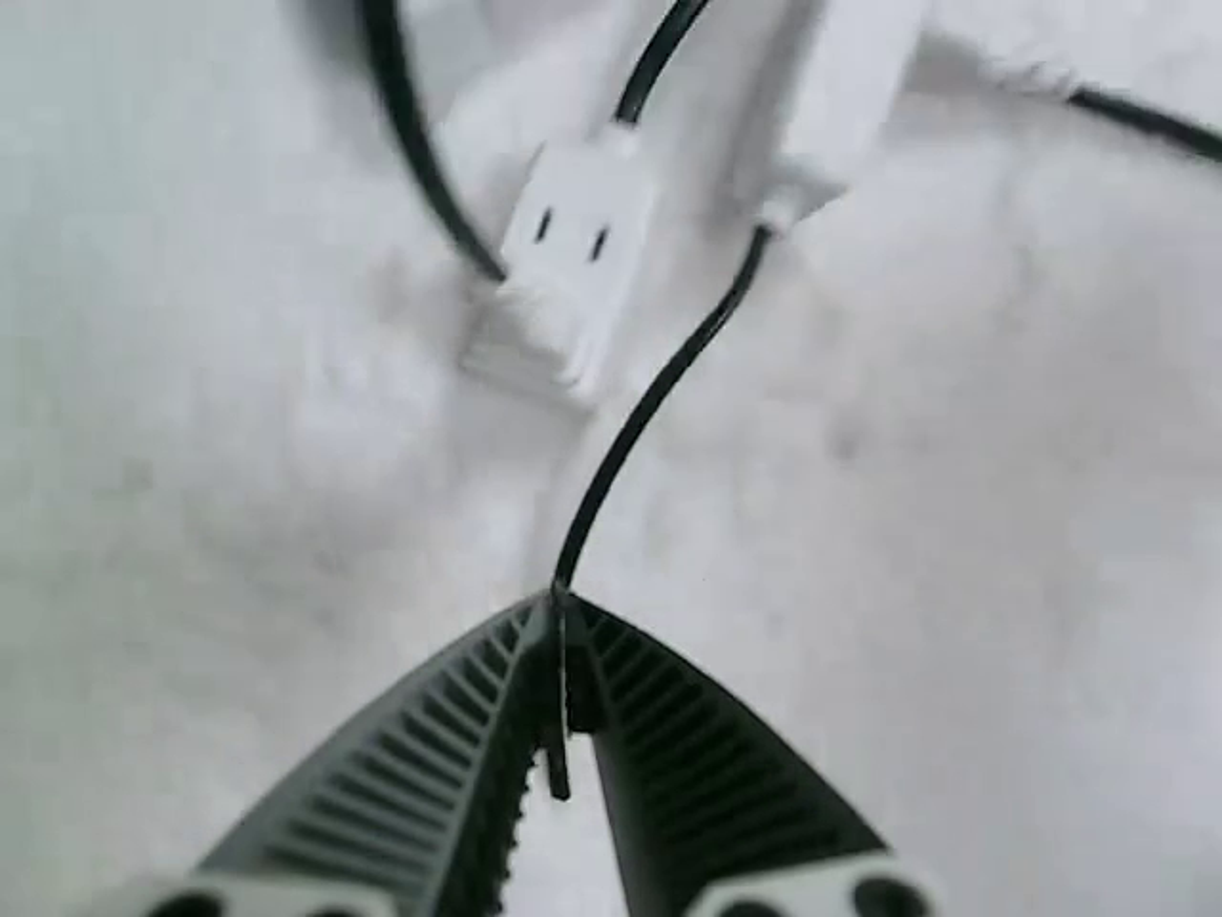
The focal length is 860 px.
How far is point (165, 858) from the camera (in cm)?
20.2
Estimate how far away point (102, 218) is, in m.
0.201
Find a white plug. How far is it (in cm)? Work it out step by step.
Pixel: (575, 243)
Opposite edges: (522, 388), (612, 126)
Apparent size = √((612 - 522)² + (388 - 126)²) = 277 px
True size ≈ 5.8 cm
Distance = focal length · true size / apparent size = 860 · 5.8 / 277 = 18.0 cm
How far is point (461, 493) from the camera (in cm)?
19.6
